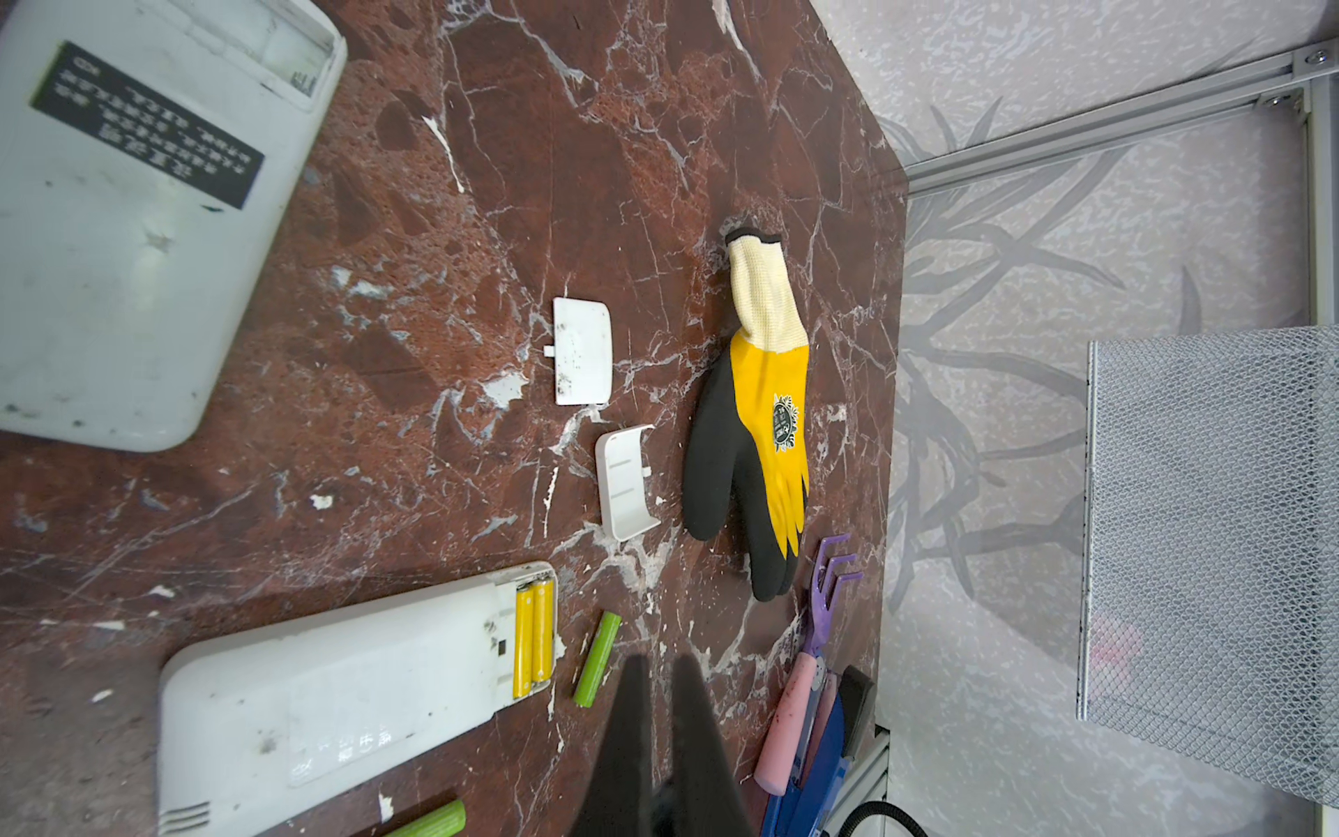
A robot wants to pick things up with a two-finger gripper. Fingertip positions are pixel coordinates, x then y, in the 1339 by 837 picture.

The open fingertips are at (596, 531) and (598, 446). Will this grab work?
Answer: No

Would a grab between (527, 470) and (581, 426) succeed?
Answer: No

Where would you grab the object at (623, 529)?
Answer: [[577, 531], [621, 483]]

